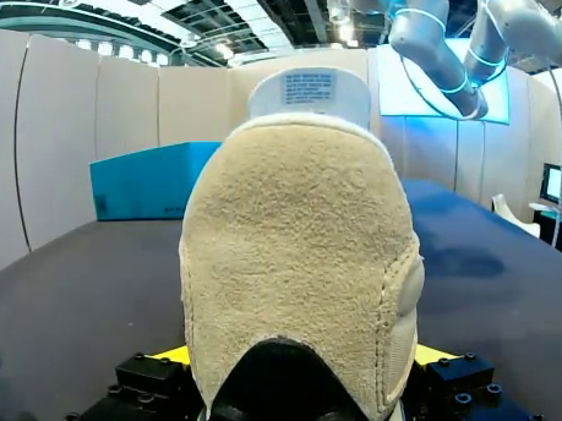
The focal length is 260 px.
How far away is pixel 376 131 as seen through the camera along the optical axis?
217.9cm

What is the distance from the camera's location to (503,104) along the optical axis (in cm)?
113.6

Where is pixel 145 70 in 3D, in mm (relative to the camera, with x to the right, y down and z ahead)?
(-1316, -1376, 1973)

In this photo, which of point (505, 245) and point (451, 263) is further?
point (505, 245)

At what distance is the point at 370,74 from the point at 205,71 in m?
1.69

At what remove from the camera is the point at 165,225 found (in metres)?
0.43

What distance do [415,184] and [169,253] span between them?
834 millimetres

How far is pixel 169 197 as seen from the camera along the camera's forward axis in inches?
18.17

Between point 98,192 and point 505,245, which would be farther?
point 98,192

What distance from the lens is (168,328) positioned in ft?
0.53

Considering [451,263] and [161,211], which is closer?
[451,263]

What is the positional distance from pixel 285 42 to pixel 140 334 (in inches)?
215.26

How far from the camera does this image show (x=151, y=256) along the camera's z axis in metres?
0.30

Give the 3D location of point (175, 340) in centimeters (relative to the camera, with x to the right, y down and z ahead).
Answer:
(-7.4, 8.5, 14.9)

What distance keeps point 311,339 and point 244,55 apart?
6.04 meters

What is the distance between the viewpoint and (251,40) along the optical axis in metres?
4.64

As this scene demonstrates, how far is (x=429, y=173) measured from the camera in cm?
198.4

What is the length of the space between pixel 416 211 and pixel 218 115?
2.62m

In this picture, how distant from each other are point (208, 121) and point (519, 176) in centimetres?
311.5

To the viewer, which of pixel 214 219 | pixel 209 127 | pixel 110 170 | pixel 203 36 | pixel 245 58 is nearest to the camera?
pixel 214 219

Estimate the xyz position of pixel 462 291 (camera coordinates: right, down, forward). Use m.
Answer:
(0.161, 0.069, 0.182)

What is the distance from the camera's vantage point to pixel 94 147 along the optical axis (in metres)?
1.61

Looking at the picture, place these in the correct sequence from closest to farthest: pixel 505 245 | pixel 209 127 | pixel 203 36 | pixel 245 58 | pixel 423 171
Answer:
pixel 505 245, pixel 423 171, pixel 209 127, pixel 203 36, pixel 245 58
